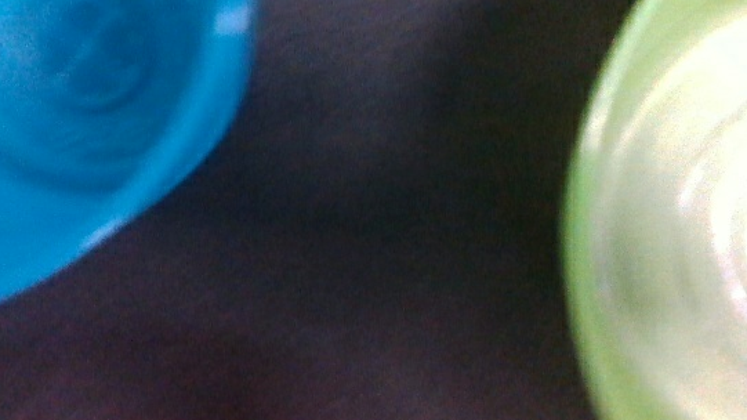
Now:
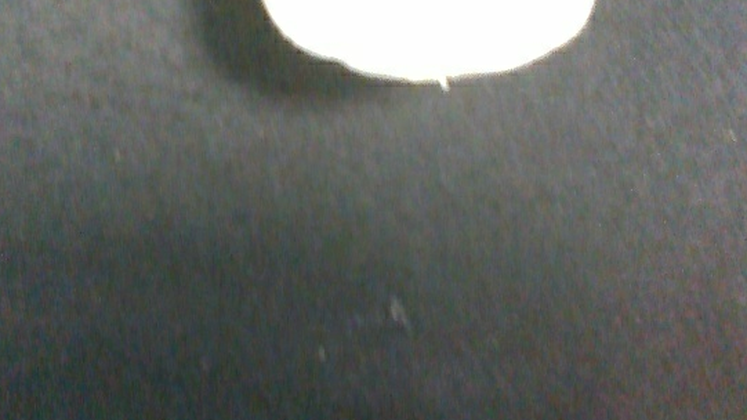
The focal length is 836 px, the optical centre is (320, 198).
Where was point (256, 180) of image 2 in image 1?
out of view
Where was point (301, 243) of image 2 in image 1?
out of view
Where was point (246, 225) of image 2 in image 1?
out of view
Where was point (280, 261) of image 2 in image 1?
out of view
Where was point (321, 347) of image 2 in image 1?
out of view
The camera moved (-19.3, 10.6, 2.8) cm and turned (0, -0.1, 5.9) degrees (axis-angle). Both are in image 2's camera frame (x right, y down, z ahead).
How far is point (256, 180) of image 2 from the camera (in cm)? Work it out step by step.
Same point in image 1: out of view, so can't triangulate
Depth by eye ≈ 13.0 cm
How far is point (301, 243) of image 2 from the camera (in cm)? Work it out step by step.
Same point in image 1: out of view, so can't triangulate
Depth by eye ≈ 13.0 cm
